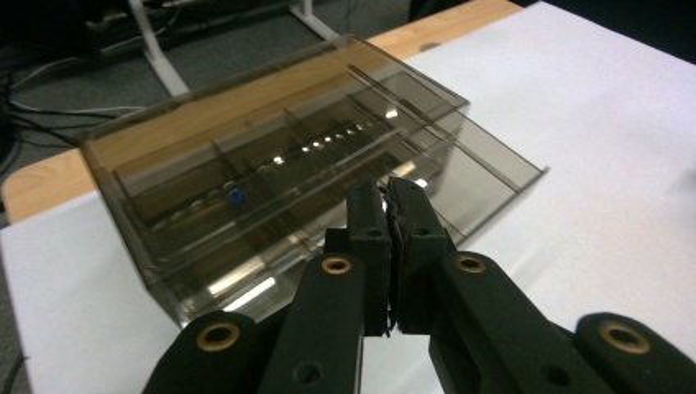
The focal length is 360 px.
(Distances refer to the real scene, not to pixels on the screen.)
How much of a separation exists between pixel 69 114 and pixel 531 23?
1.595 meters

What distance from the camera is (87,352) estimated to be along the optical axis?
24.6cm

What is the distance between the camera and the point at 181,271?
17.3 cm

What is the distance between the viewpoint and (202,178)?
0.302 m

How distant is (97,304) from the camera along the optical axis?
0.875 feet

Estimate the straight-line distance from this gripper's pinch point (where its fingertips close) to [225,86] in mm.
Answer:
211

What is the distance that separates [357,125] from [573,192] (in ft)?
0.727

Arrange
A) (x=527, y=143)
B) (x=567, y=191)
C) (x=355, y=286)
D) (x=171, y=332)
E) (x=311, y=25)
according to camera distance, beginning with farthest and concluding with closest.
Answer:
(x=311, y=25)
(x=527, y=143)
(x=567, y=191)
(x=171, y=332)
(x=355, y=286)

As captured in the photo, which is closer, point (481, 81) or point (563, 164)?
point (563, 164)

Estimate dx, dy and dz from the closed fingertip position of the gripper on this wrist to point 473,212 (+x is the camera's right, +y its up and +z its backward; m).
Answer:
(0.105, -0.006, -0.211)

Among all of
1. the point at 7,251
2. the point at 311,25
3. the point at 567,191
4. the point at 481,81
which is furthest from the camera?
the point at 311,25

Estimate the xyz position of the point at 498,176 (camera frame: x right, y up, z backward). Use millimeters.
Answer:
(109, 15, -257)

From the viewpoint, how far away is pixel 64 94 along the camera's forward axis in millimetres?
1444

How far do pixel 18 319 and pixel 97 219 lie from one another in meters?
0.090

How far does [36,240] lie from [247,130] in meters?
0.198

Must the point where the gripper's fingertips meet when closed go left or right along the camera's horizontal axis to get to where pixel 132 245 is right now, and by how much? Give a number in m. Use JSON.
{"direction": "left", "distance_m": 0.118}

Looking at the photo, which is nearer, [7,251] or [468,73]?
[7,251]

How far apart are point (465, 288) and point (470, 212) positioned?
27.3cm

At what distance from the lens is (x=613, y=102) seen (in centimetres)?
43.6

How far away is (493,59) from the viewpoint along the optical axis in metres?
0.488

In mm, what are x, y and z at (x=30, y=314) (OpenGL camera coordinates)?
(-234, -86, -260)

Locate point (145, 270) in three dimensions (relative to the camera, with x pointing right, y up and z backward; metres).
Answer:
(-0.098, -0.035, -0.171)

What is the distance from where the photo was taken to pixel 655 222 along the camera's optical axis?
32.6 centimetres

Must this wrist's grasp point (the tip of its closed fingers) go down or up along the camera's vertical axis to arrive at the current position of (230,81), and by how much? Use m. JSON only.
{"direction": "up", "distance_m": 0.097}

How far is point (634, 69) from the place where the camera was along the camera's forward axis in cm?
48.3

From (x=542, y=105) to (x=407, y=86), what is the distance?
23.4 cm

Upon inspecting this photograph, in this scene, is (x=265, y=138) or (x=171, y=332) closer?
(x=171, y=332)
